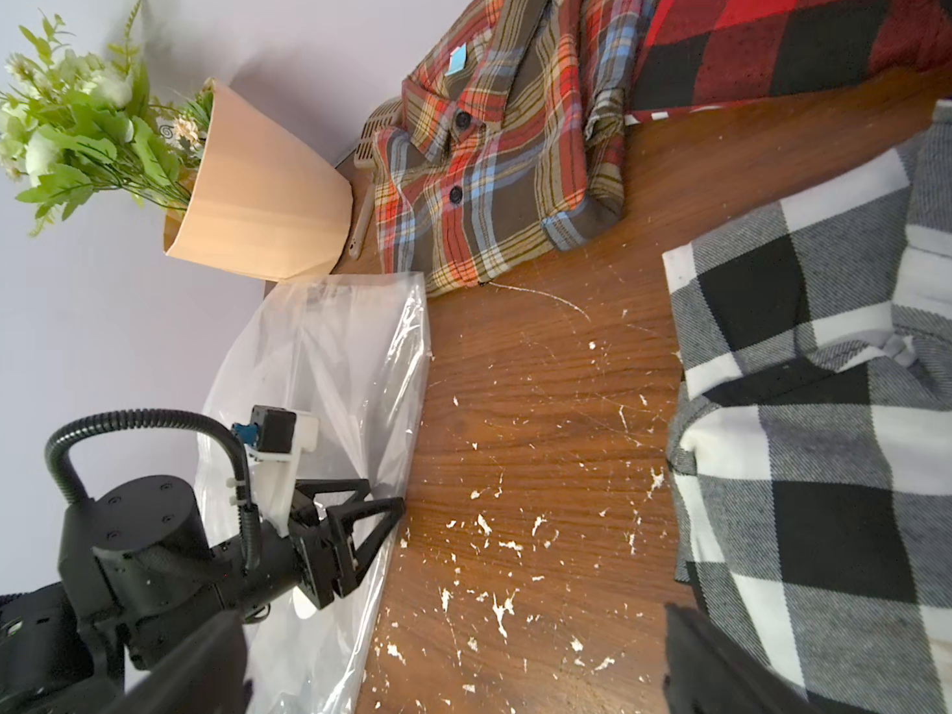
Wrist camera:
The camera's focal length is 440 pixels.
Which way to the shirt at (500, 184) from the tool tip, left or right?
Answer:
Right.
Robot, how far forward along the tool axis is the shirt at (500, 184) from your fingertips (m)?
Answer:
0.312 metres.
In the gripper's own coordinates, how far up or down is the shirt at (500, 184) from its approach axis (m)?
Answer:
Up 0.066 metres.
